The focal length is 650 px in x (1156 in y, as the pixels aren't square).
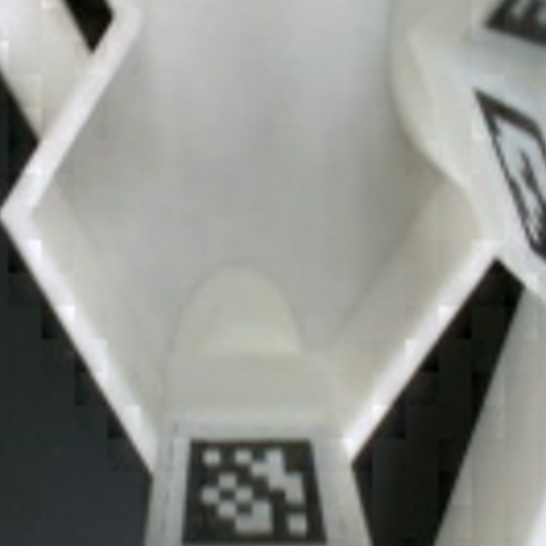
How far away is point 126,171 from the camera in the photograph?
0.16 metres

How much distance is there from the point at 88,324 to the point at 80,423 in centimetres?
3.6

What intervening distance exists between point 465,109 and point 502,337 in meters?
0.06

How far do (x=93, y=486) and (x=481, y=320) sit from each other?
0.344 ft

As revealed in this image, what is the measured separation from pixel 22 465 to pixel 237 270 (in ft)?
0.20

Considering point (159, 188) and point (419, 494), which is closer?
point (159, 188)

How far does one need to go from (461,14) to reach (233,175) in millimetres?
57

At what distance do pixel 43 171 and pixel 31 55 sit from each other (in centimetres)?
1.5

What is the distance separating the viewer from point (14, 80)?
0.13 m

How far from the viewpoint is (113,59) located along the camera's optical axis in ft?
0.42

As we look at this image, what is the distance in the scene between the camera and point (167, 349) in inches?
6.45

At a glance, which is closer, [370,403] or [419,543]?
[370,403]

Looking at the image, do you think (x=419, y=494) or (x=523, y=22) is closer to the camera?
(x=523, y=22)

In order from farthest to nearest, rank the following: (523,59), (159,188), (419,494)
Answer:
(419,494) > (159,188) > (523,59)

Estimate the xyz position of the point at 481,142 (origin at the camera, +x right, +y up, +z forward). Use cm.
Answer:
(3.8, 1.3, 12.6)

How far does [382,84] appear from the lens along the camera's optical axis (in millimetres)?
162

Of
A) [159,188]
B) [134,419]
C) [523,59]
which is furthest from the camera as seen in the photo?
[159,188]

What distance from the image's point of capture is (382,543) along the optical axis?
183 millimetres

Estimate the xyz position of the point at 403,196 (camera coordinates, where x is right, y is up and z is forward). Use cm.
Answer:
(3.2, 1.1, 16.7)

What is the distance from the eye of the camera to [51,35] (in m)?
0.13

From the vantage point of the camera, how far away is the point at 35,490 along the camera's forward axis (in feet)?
0.54

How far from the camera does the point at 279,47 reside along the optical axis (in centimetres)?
15.8

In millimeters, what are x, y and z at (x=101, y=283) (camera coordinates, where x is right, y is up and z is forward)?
(-40, -1, 151)
